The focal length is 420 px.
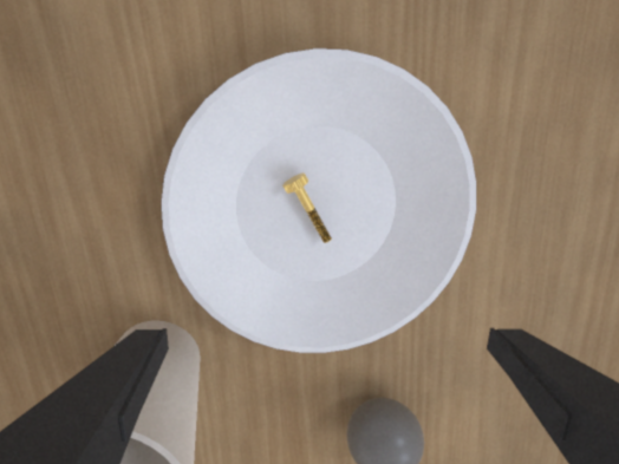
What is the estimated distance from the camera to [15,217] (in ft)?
0.67

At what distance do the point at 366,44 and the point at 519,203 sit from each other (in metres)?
0.11

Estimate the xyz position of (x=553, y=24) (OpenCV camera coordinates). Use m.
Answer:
(0.109, -0.093, 0.198)

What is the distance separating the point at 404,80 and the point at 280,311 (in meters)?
0.12

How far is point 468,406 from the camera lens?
0.27 meters

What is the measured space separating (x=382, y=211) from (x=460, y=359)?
0.11m

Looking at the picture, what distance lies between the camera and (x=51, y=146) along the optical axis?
0.636 ft

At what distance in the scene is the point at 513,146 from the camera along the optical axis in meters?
0.21

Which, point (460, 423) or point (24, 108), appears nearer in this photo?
point (24, 108)

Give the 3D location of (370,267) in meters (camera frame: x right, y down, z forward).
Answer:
(0.031, 0.019, 0.223)

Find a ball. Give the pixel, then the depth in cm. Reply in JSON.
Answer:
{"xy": [385, 438], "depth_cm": 22.2}

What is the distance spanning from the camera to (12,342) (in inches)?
8.86

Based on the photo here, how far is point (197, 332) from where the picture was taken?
9.17 inches

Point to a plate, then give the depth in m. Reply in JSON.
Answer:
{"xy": [358, 185], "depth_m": 0.210}

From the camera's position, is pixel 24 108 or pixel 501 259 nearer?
pixel 24 108

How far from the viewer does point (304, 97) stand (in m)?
0.19

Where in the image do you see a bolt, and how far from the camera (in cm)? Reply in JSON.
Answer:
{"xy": [307, 203], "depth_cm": 20.2}

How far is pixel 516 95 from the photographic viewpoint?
207mm
